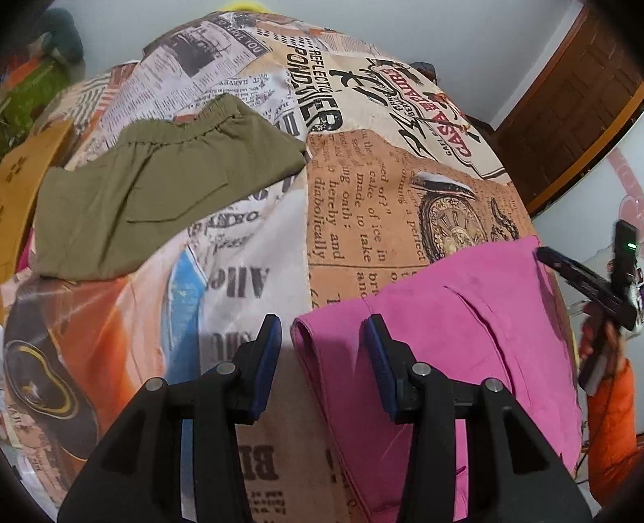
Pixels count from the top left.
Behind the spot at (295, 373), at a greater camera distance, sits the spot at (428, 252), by 66 mm.
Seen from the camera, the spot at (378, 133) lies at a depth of 239 mm.
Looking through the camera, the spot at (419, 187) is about 209 mm away.
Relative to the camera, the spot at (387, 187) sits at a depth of 192 mm.
